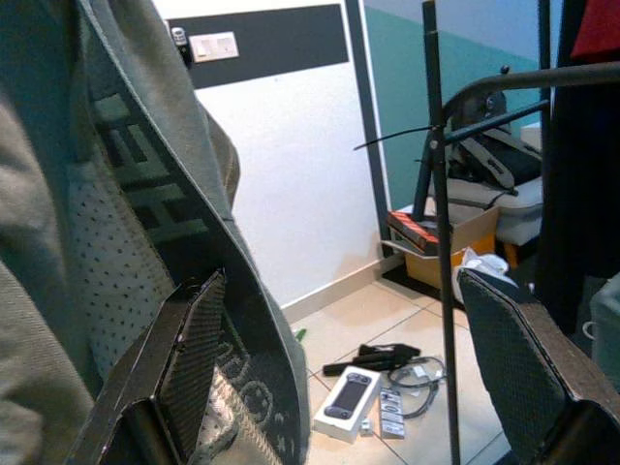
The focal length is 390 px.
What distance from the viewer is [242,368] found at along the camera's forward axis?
5.25 inches

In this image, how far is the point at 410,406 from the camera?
3.646 feet

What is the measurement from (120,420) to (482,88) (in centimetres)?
65.8

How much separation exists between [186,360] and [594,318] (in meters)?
0.426

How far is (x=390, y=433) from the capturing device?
1.071 meters

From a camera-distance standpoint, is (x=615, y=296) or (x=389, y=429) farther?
(x=389, y=429)

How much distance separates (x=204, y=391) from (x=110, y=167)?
7.5 centimetres

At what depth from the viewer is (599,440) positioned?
6.7 cm

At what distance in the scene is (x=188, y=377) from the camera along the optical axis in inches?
3.00

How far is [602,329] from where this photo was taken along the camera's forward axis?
374 mm

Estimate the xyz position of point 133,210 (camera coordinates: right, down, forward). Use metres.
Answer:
(-0.056, -0.005, 0.124)

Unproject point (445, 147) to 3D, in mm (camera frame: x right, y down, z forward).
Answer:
(238, -141, 687)

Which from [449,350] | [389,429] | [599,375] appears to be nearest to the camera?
[599,375]

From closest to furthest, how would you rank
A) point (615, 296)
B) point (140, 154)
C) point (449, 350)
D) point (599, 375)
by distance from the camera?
point (599, 375)
point (140, 154)
point (615, 296)
point (449, 350)

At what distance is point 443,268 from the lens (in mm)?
780

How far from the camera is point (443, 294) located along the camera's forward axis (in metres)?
0.792

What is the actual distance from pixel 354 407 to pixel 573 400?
1.149 m

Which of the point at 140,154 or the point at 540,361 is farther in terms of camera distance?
the point at 140,154

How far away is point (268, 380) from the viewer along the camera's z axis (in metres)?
0.133

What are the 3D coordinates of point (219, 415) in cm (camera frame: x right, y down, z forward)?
(-2.9, 5.9, 12.4)

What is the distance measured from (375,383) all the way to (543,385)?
1161 millimetres

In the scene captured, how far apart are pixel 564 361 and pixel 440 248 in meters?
0.730

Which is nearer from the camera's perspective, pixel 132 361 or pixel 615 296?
pixel 132 361
